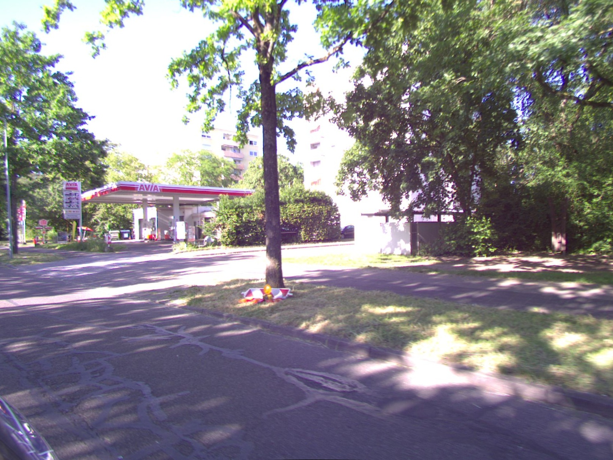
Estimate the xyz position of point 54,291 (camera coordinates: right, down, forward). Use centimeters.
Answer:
(-730, 173, 1130)

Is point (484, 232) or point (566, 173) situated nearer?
point (484, 232)

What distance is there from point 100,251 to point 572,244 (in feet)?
98.5

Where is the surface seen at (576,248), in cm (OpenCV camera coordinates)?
(1244, 85, 1726)

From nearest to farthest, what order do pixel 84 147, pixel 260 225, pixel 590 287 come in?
pixel 590 287, pixel 260 225, pixel 84 147

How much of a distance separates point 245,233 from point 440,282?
18751mm

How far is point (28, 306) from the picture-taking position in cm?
880

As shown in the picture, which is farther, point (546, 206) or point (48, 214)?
point (48, 214)

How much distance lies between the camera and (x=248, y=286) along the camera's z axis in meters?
9.55

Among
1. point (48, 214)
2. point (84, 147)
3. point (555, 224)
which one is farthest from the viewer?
point (48, 214)

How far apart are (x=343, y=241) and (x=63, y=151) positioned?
21047mm

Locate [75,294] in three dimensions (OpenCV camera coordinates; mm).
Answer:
(-6176, 1688, 10421)

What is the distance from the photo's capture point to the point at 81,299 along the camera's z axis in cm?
968

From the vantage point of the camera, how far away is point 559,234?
16.1m

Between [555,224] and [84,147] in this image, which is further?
[84,147]

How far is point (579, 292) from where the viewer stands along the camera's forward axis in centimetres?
752

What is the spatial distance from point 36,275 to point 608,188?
26.9 metres

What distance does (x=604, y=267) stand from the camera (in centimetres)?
1271

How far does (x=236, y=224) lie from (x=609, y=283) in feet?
69.1

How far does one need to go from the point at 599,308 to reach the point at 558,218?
38.2 ft

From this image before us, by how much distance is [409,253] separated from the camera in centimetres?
1796

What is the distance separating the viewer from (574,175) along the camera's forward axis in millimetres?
18281

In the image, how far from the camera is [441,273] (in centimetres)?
1088
